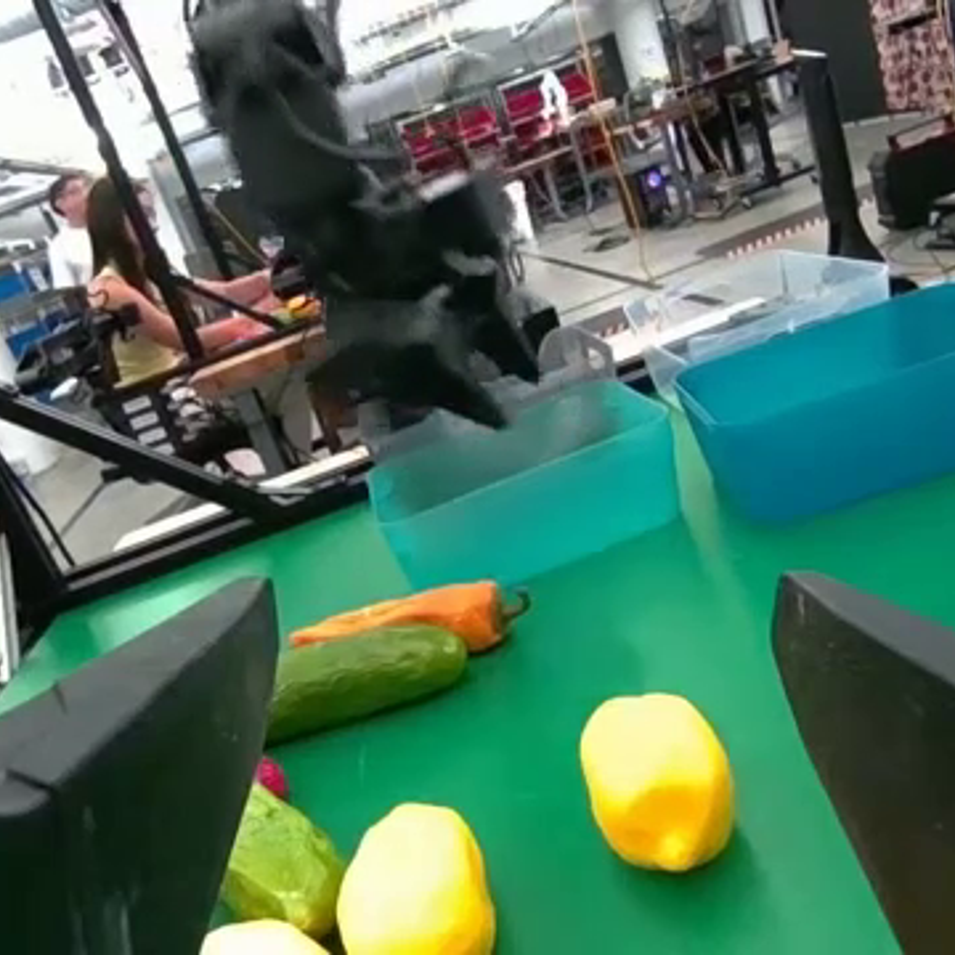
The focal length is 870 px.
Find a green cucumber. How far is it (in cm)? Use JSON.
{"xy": [346, 677], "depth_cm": 45.4}
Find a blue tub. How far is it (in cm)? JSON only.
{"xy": [871, 401], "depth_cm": 48.0}
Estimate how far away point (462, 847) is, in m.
0.308
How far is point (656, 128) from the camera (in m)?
4.766
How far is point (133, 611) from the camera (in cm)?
82.1
